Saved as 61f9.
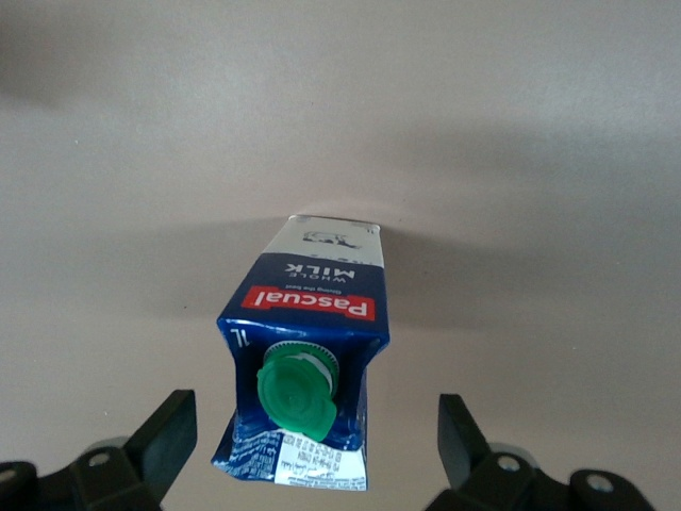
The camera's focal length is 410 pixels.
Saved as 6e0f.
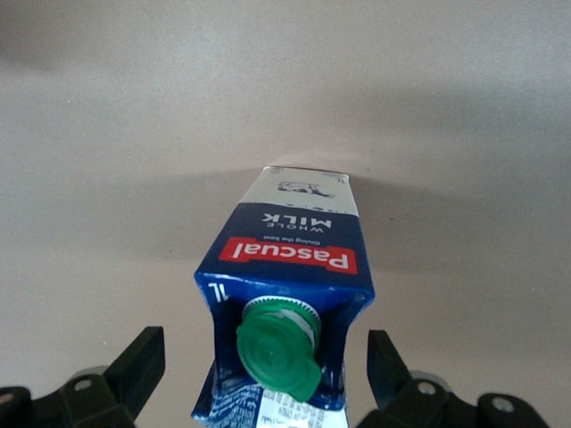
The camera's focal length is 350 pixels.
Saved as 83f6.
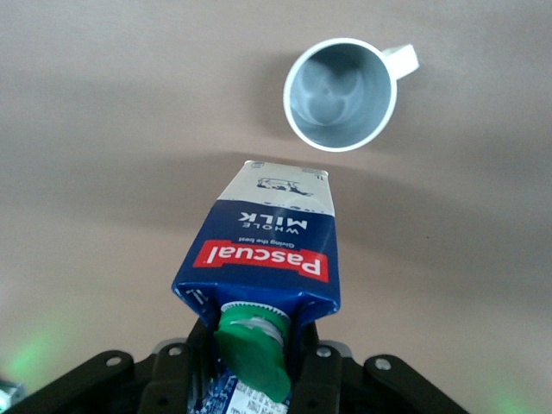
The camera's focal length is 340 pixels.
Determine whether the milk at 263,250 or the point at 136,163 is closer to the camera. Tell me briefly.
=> The milk at 263,250 is the nearer one.
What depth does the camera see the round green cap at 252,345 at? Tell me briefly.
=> Depth: 0.122 metres.
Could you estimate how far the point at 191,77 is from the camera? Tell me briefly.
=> It's 0.337 metres away.
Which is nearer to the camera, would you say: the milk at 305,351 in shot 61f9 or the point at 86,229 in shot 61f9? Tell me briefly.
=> The milk at 305,351 in shot 61f9 is the nearer one.
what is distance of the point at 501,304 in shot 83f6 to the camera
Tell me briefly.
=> 0.422 metres, roughly.
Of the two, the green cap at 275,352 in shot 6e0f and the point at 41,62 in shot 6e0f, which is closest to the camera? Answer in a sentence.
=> The green cap at 275,352 in shot 6e0f is the nearer one.
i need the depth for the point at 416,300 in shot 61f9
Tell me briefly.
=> Roughly 0.365 metres.
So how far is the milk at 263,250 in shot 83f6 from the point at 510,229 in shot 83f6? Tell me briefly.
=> Estimated: 0.361 metres.
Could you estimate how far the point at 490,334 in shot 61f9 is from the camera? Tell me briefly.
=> Looks like 0.373 metres.
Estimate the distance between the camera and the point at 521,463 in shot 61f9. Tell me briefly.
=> 0.104 metres from the camera.
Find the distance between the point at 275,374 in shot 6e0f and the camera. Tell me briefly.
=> The point at 275,374 in shot 6e0f sits about 0.123 metres away.
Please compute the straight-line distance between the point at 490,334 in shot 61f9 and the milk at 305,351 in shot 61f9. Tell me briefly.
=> About 0.263 metres apart.
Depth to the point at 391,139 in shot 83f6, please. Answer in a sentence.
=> The camera is 0.349 metres from the point at 391,139 in shot 83f6.
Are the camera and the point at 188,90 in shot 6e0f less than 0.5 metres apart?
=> Yes.
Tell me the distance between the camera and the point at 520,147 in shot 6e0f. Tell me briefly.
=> The depth is 0.285 metres.
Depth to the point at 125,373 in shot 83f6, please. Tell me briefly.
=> Close to 0.106 metres.
